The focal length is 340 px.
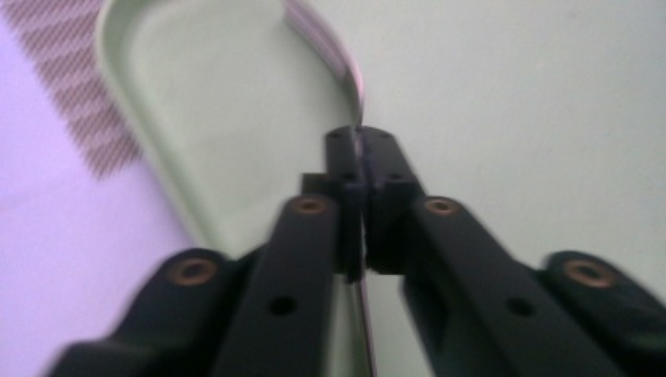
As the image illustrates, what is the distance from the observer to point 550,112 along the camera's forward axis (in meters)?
0.163

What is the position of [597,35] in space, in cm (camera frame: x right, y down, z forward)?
(13.8, -7.9, 17.4)

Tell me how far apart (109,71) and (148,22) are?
0.028 meters

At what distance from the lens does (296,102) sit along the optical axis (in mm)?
140

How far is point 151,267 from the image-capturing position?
0.123m

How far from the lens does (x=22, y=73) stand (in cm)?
12.4

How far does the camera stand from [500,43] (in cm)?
16.2

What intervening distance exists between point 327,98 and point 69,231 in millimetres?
108

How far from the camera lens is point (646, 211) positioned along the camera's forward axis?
16.5 cm

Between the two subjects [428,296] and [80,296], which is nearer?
[428,296]

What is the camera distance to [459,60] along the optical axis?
0.515 feet

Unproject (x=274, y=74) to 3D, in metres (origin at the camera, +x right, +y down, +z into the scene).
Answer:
(-0.024, -0.047, 0.140)

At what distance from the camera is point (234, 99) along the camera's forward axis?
135 mm

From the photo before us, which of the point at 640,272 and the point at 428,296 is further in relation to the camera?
the point at 640,272

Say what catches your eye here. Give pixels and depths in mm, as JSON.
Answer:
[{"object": "tray", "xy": [503, 95], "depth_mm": 159}, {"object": "spoon", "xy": [346, 71], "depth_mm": 145}]

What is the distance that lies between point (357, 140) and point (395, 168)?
0.062 ft

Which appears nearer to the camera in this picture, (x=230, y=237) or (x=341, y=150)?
(x=341, y=150)

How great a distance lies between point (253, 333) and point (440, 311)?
0.125ft
